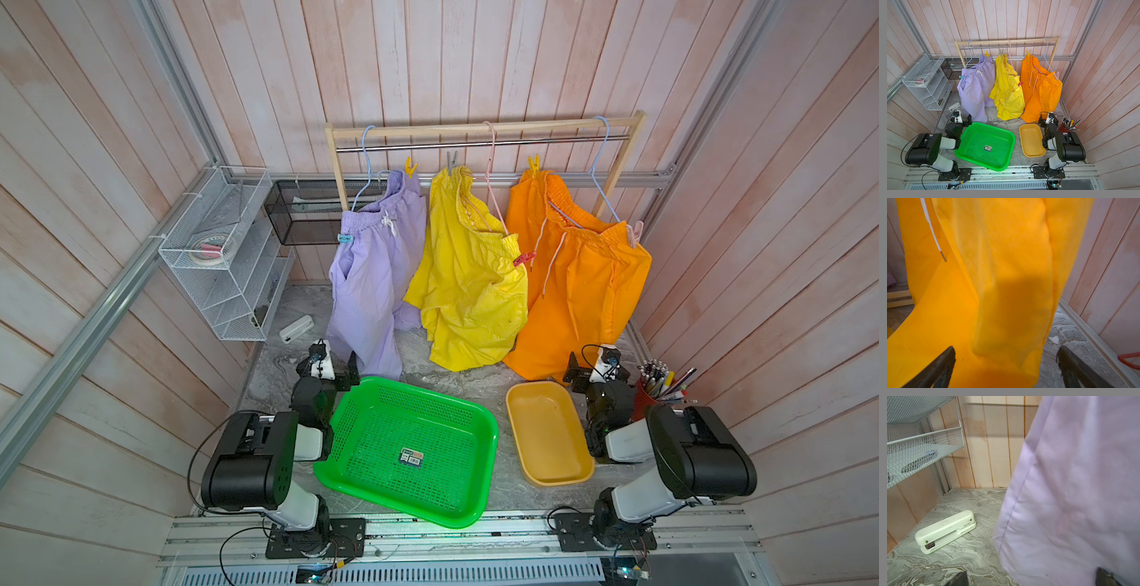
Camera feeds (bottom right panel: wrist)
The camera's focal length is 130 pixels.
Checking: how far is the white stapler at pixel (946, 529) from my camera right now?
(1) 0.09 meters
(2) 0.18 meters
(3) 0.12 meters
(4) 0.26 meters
4
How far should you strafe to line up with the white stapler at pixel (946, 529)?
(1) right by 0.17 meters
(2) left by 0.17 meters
2
